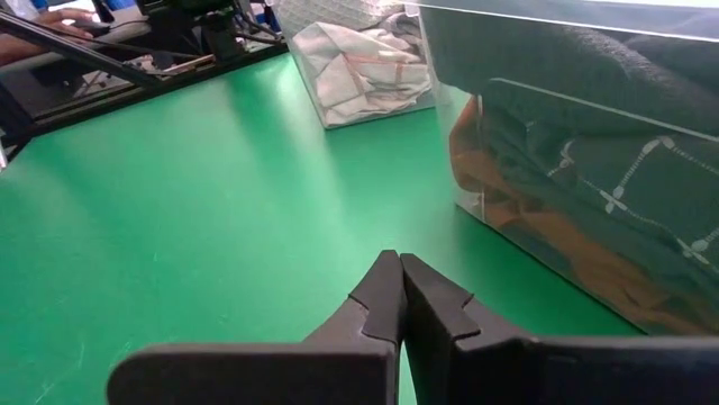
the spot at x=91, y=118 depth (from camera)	65.3cm
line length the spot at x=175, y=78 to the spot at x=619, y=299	73.2cm
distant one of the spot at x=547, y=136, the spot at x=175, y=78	the spot at x=175, y=78
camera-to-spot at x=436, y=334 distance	6.6cm
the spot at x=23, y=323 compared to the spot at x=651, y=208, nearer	the spot at x=651, y=208
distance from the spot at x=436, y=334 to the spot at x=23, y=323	36.4cm
